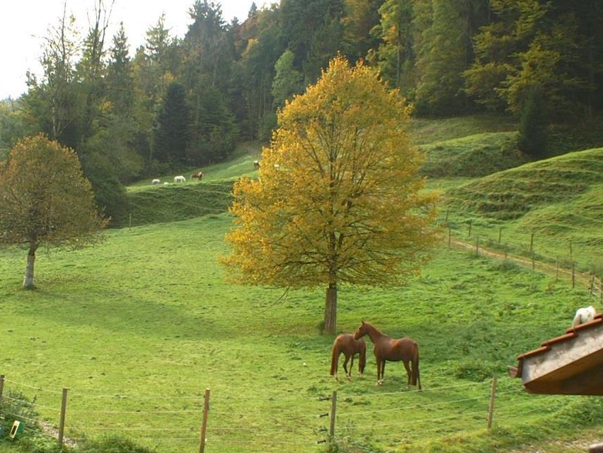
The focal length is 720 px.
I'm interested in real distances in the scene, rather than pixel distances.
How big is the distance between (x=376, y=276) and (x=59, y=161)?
72.5 ft

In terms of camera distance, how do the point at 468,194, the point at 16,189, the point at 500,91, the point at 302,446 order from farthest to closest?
the point at 500,91
the point at 468,194
the point at 16,189
the point at 302,446

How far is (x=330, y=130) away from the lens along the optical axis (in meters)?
32.1

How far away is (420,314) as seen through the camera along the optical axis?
32930 mm

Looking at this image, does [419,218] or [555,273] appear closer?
[419,218]

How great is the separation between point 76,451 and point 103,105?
221ft

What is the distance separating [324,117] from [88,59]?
150 feet

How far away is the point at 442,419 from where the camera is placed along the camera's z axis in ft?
61.4

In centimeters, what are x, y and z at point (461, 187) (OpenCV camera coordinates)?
(1259, -308, 5725)

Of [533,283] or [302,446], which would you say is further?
[533,283]

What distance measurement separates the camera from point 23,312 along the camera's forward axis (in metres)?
34.9

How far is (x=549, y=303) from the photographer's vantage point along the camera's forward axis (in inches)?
1238

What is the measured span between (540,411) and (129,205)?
5195cm

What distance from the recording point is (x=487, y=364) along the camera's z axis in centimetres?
2374

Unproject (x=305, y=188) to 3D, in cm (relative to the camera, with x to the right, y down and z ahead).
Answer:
(16, -162, 3086)

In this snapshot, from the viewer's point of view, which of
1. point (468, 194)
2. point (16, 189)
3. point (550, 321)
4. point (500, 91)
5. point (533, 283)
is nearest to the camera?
point (550, 321)

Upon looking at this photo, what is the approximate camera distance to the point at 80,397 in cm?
1983

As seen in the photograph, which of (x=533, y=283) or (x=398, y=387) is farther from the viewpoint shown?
(x=533, y=283)

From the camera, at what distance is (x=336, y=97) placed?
106 ft

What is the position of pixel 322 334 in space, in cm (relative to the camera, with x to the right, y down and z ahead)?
(89, 461, 3094)

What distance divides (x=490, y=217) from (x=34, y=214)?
31.0 meters

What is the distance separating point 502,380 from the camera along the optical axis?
73.2 feet

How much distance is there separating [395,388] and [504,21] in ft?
214
